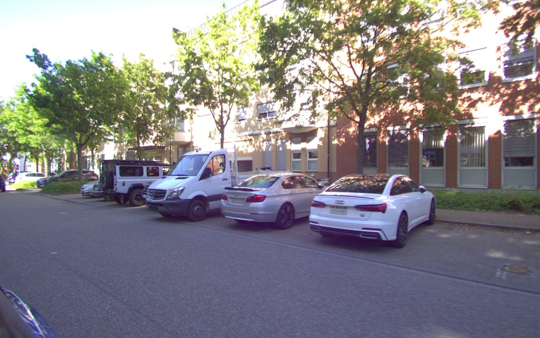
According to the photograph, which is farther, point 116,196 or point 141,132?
point 141,132

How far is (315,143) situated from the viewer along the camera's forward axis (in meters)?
20.5

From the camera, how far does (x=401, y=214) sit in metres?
5.76

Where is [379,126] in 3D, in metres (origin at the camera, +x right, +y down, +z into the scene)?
(6.44, -2.45, 17.56)

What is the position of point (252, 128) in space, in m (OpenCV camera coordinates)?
(-1.45, -3.22, 24.17)

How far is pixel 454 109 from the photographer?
12434 millimetres

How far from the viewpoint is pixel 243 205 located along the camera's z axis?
763 cm

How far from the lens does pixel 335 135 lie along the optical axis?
19.4 metres

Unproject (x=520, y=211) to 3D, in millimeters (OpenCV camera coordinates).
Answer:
(7965, 1326, 9551)

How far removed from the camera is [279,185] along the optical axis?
7.94 m

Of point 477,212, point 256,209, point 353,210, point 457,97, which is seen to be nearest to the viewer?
point 353,210

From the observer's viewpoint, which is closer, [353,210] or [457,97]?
[353,210]

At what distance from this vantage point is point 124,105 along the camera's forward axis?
2053 centimetres

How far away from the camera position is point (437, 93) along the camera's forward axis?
1149 centimetres

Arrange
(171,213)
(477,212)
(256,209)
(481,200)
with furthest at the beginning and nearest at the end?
(481,200) → (477,212) → (171,213) → (256,209)

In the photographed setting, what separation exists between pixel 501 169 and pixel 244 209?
43.1 ft

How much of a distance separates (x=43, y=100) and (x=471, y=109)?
24.6 meters

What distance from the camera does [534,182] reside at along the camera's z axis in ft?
43.9

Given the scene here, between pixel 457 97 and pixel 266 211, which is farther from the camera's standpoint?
pixel 457 97

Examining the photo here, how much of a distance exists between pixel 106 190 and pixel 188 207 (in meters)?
5.99

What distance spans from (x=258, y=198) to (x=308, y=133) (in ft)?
45.7

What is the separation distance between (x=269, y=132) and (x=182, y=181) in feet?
47.4

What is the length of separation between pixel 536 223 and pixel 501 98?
28.4 ft
